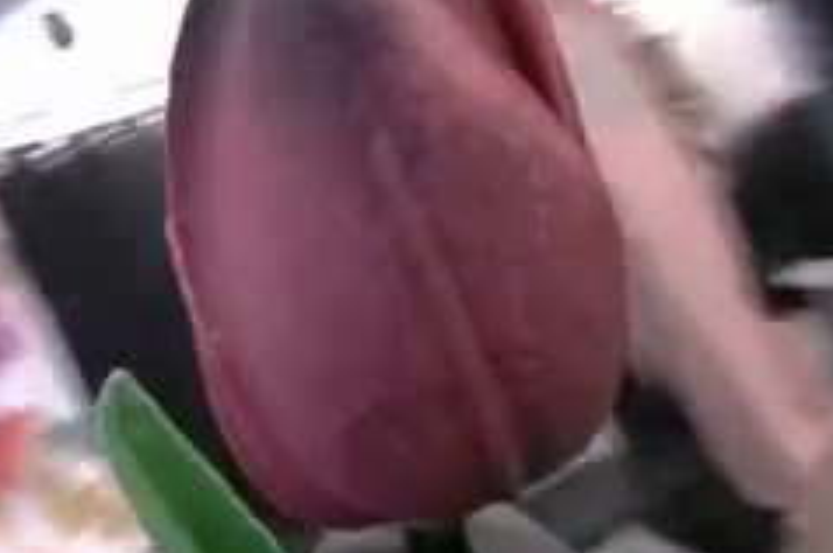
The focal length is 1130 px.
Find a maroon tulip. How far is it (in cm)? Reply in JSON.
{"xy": [390, 208], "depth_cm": 8.7}
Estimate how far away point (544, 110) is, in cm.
9.5
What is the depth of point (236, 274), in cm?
9.5
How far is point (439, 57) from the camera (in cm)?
9.0
